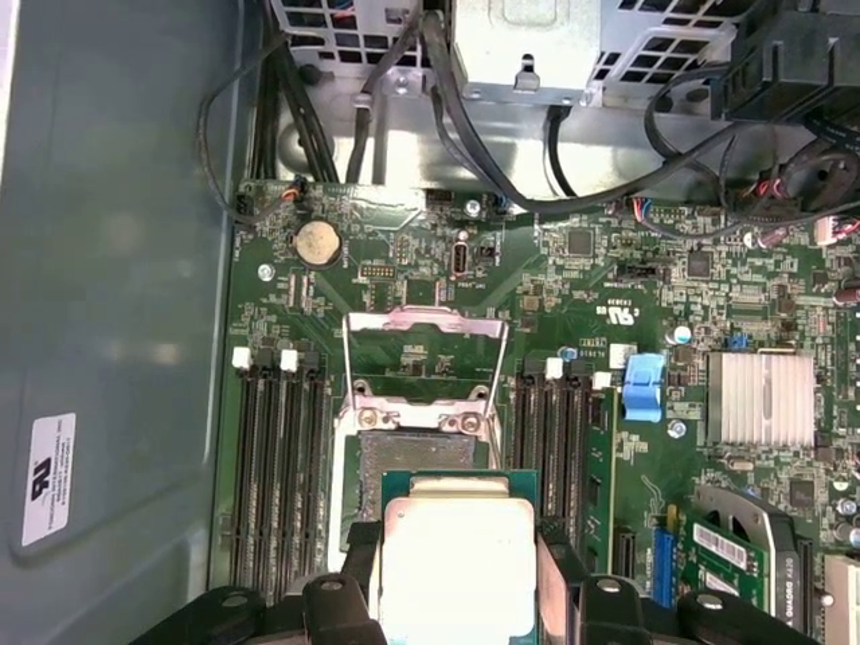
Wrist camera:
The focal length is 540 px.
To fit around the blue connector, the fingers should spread 1.8 cm.
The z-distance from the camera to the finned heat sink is 23.9 cm.
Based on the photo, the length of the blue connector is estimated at 3.1 cm.
